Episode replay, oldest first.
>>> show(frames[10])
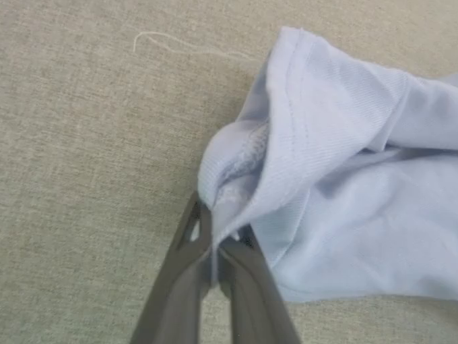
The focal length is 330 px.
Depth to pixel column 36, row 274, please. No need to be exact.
Pixel column 36, row 274 lies at roughly 128 mm from the camera.
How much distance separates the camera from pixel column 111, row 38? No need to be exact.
From the viewpoint of this photo, pixel column 111, row 38 is 169 mm away.
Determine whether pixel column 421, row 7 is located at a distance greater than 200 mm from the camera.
Yep
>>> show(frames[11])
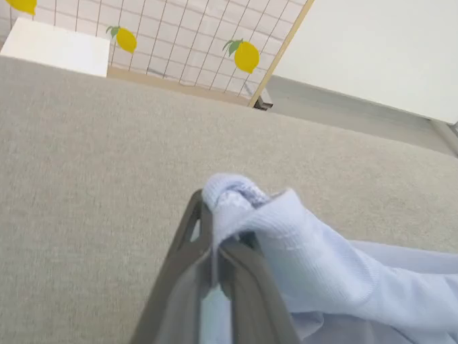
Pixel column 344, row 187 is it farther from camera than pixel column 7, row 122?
Yep
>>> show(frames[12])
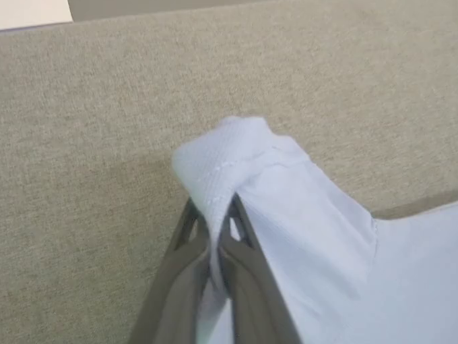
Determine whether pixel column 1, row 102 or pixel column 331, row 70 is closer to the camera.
In this photo, of pixel column 1, row 102 and pixel column 331, row 70, the one closer to the camera is pixel column 1, row 102.
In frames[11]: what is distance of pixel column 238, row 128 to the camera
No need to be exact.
Pixel column 238, row 128 appears at a camera distance of 417 mm.
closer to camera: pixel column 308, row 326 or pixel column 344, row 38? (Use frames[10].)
For pixel column 308, row 326 versus pixel column 344, row 38, closer to the camera is pixel column 308, row 326.
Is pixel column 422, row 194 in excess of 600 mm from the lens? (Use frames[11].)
Nope
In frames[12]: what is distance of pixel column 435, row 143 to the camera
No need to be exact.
Pixel column 435, row 143 appears at a camera distance of 231 mm.
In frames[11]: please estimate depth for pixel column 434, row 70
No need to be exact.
Pixel column 434, row 70 appears at a camera distance of 1324 mm.
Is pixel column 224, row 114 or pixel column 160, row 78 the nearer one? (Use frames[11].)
Between pixel column 224, row 114 and pixel column 160, row 78, the one closer to the camera is pixel column 224, row 114.
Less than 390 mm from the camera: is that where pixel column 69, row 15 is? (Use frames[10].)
Yep
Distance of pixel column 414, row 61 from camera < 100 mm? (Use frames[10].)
Nope
